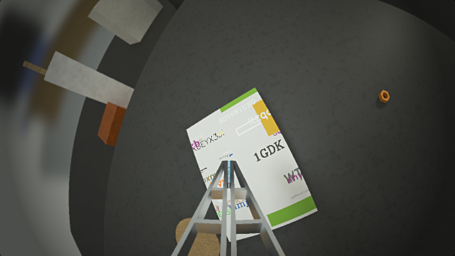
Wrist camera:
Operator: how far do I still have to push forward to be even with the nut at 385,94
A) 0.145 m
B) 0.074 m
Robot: B
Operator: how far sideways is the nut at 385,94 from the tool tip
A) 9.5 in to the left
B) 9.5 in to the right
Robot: B
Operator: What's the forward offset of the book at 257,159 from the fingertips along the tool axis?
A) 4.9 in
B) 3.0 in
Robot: B
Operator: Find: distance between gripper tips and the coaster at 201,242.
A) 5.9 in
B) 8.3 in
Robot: B
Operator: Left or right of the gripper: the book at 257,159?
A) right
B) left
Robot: A
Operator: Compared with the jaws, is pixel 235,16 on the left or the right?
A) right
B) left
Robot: A
